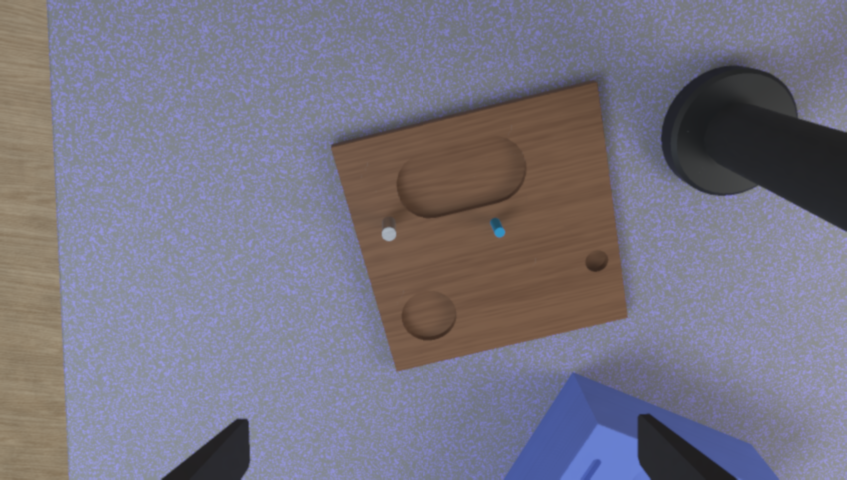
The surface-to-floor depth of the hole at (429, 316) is 0.6 cm.
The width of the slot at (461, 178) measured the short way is 5.0 cm.
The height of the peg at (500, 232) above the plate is 2.1 cm.
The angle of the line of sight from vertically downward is 22°.
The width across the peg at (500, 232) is 0.7 cm.
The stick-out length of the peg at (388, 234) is 2.3 cm.
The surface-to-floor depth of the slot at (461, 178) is 0.7 cm.
